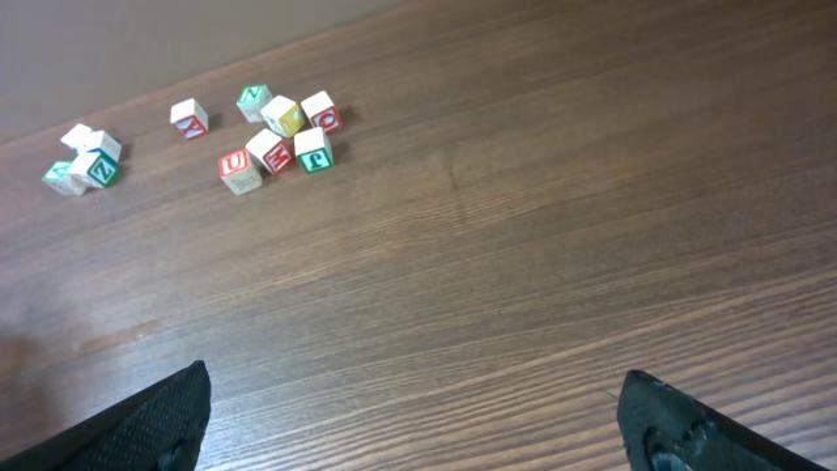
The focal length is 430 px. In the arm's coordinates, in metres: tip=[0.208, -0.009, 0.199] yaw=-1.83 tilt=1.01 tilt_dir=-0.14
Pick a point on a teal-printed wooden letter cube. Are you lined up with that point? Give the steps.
Teal-printed wooden letter cube: at (311, 144)
Spot straight below the gripper: (475, 464)
Gap right in the image ~ -0.141 m
Gap up in the image ~ 0.278 m
Image right, in the arm's axes = (cos(yaw), sin(yaw)) = (cos(-1.83), sin(-1.83)) = (-0.256, -0.967)
Image up, in the arm's axes = (-sin(yaw), cos(yaw)) = (0.967, -0.256)
Move = gap right * image right + gap up * image up = -0.141 * (-0.256, -0.967) + 0.278 * (0.967, -0.256) = (0.305, 0.065) m
Target = tip + move = (0.208, -0.009) + (0.305, 0.065) = (0.513, 0.056) m
Length of the move = sqrt(0.305**2 + 0.065**2) = 0.312 m
Lined up (within 0.02 m)? 0.312 >= 0.02, so no
